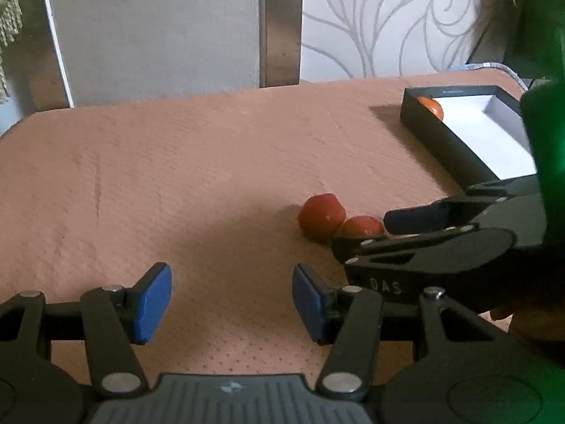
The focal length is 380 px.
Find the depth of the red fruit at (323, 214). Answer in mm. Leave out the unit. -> 261
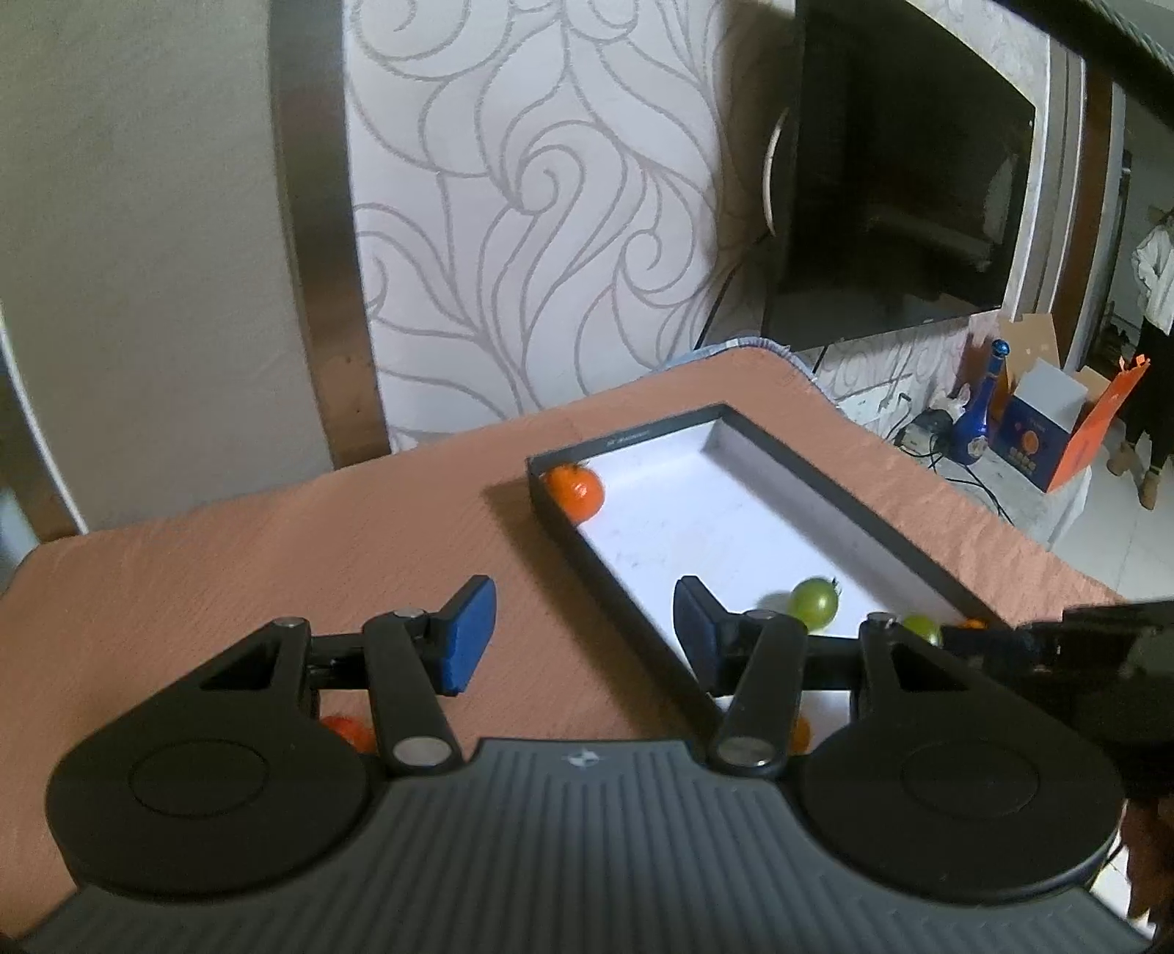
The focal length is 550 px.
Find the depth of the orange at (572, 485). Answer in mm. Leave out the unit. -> 354
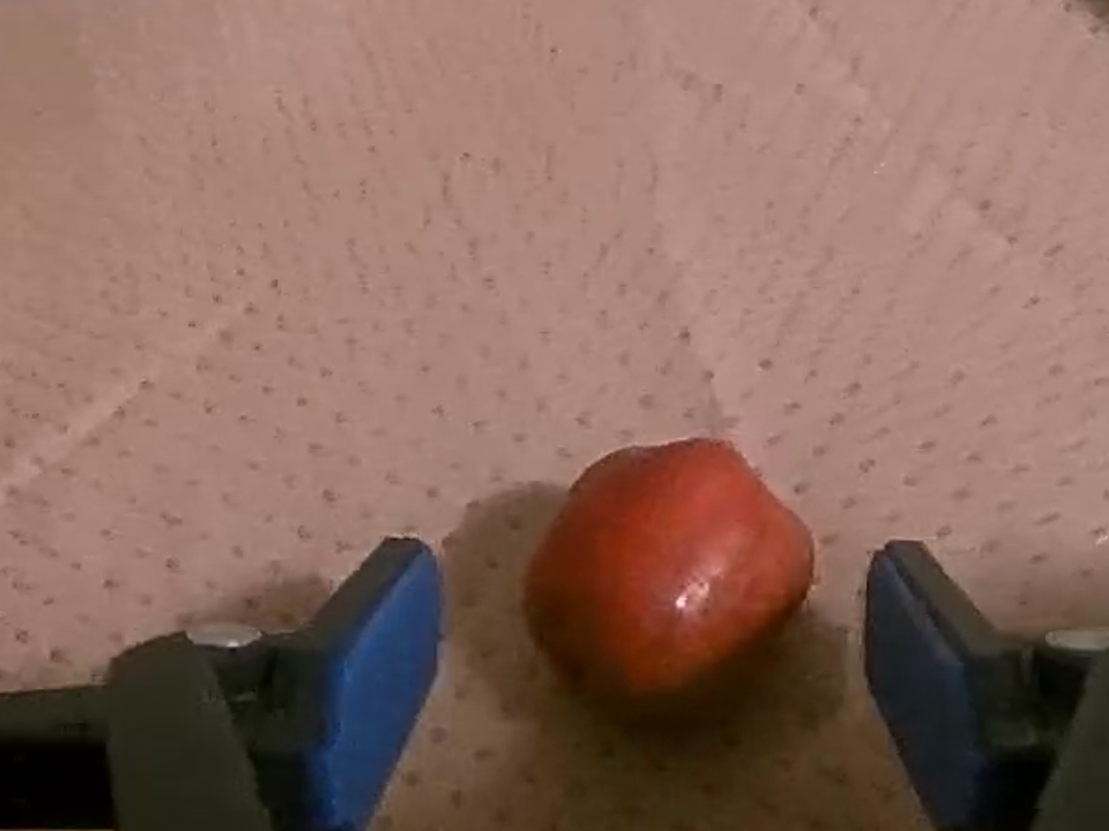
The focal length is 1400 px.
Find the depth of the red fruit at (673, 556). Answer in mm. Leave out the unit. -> 157
